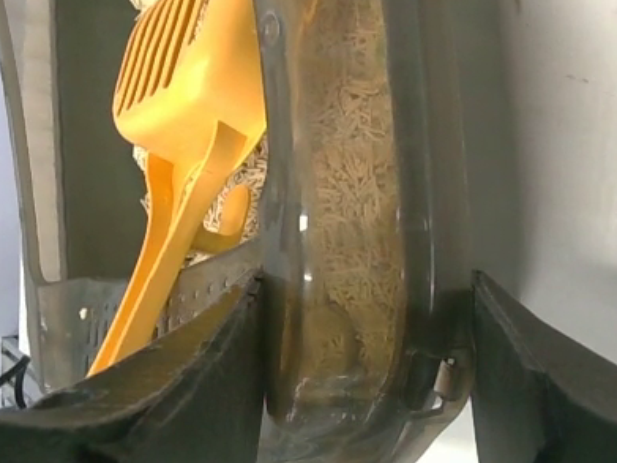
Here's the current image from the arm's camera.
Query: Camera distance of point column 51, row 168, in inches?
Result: 12.3 in or so.
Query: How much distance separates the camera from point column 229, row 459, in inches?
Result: Estimated at 3.9 in.
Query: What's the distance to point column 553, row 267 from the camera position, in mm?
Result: It's about 172 mm away.
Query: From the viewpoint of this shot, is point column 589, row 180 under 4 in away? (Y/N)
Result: N.
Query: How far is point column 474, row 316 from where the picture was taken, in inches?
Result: Somewhere near 4.9 in.
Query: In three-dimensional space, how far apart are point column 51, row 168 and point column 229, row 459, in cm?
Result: ~25.0 cm
